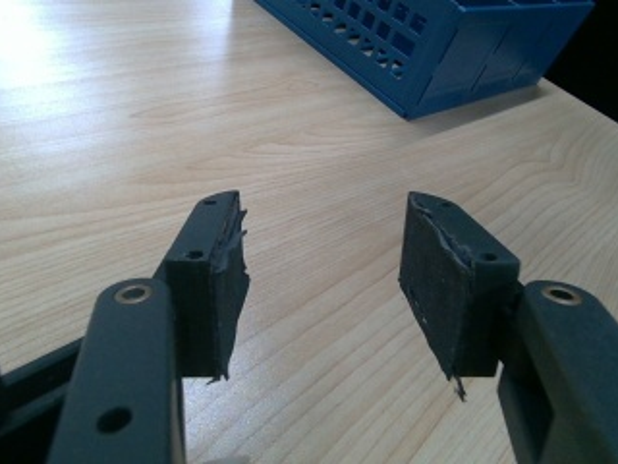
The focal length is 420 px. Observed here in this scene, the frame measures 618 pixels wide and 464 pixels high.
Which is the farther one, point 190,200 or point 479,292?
point 190,200

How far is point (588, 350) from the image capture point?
0.197 ft

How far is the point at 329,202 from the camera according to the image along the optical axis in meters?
0.250

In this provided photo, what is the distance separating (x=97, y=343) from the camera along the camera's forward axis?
61 millimetres

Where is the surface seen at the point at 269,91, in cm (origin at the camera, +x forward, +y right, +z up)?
(31.5, -3.0, 10.5)

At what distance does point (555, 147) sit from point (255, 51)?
0.925ft

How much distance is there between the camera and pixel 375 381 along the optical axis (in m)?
0.180

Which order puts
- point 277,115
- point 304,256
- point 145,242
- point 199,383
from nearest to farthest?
point 199,383 < point 145,242 < point 304,256 < point 277,115

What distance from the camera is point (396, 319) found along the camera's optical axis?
0.674ft

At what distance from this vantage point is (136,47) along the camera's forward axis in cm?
30.6

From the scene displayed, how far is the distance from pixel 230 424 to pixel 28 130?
189mm

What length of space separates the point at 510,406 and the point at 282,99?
278 millimetres

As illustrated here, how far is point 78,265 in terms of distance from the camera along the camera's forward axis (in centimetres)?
17.7

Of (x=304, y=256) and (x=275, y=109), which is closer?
(x=304, y=256)

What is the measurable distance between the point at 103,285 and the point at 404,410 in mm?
137

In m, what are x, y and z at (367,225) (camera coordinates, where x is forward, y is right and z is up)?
(0.245, 0.034, 0.004)

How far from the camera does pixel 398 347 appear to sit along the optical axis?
19.5 centimetres

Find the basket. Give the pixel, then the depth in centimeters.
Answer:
(439, 45), 30.5 centimeters
